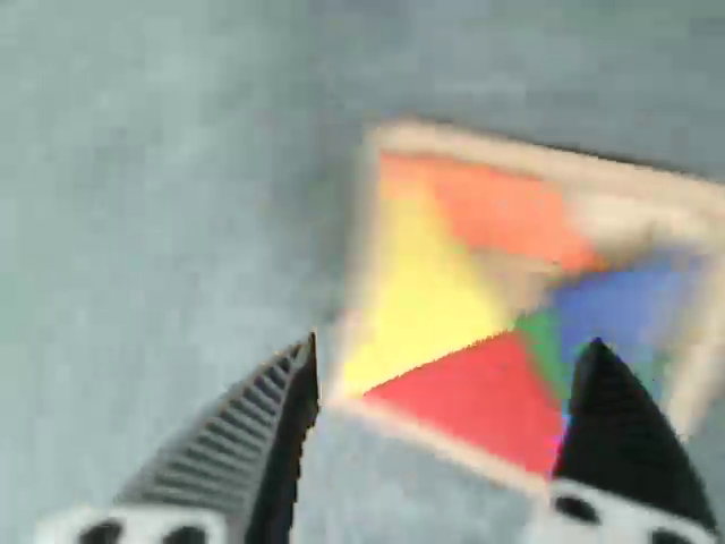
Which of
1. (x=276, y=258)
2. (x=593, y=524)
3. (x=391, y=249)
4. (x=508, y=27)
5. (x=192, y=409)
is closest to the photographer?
(x=593, y=524)

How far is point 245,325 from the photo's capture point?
8.97 inches

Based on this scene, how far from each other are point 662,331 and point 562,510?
11.4 centimetres

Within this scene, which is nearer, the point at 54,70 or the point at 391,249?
the point at 391,249

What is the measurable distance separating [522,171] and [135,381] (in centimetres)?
20.5

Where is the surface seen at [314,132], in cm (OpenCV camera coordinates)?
(-1.8, -5.4, 19.3)

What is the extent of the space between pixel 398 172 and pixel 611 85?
0.07 meters

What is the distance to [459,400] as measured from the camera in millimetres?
191

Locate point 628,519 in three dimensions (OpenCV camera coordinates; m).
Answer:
(0.038, 0.034, 0.072)

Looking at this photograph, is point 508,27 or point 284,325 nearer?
point 508,27

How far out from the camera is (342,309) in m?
0.20

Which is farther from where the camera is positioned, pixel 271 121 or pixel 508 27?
pixel 271 121

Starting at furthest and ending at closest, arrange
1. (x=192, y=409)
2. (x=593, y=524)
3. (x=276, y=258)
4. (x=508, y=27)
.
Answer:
1. (x=192, y=409)
2. (x=276, y=258)
3. (x=508, y=27)
4. (x=593, y=524)

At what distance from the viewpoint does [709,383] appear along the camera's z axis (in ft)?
0.55

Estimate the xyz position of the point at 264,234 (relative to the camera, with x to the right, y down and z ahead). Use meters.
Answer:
(-0.040, -0.017, 0.212)

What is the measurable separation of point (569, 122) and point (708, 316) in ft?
0.25

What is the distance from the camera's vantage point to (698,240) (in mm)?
158

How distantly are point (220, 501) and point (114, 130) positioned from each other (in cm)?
19.7

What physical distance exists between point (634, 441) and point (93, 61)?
24.2cm

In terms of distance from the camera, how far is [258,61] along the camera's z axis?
19.3 cm

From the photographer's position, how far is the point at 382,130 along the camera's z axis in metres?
0.18

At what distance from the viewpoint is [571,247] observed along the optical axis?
169mm

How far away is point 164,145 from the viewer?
0.716ft
